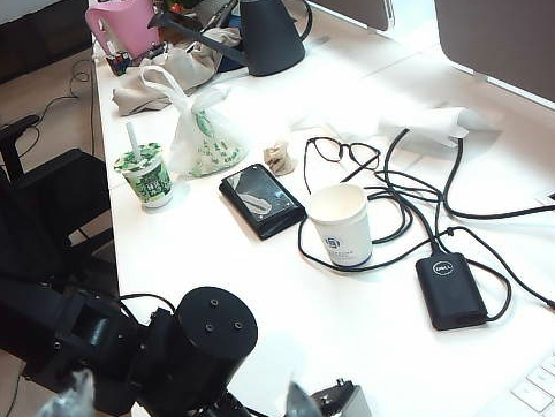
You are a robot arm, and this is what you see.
[request] Is the width of the power brick above 5 inches? Answer yes or no.
[reply] no
[request] Need depth of the power brick from the camera. Report lengths in inches. Write numbers in words.
[reply] twenty-two inches
